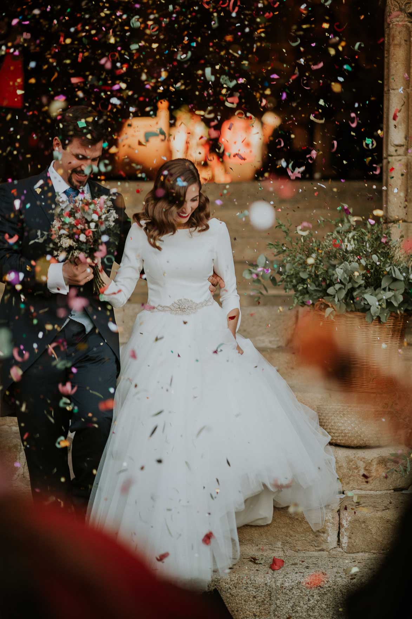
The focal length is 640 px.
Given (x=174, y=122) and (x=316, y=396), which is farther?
(x=174, y=122)

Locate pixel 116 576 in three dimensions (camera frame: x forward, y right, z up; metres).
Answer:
(0.56, -0.08, -0.23)

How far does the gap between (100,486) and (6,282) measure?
88 cm

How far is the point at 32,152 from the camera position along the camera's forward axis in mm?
6754

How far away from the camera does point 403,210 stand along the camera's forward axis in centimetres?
426

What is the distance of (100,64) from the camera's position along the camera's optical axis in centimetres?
746

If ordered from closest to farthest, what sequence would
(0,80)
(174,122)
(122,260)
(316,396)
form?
(122,260)
(316,396)
(0,80)
(174,122)

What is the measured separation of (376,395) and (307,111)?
16.6 feet

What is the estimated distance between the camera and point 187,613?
59 cm

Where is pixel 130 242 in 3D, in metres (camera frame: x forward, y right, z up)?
(2.98, -0.35, 0.31)

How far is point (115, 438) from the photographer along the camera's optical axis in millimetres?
2643

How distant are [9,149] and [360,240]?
425cm

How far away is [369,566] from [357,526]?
22cm

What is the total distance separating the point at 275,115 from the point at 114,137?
1.97m

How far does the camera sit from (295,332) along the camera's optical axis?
427 centimetres

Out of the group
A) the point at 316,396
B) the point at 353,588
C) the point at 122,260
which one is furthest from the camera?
the point at 316,396

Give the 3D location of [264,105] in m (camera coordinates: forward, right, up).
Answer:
(7.75, 0.71, 2.45)

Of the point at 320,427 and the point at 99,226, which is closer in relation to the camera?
the point at 99,226

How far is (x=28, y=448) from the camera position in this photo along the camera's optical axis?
2551 mm

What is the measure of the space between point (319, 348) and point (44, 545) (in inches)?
122

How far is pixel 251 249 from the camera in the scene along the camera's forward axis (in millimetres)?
6000

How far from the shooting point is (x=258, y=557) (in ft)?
8.77

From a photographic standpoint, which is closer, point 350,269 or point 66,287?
point 66,287
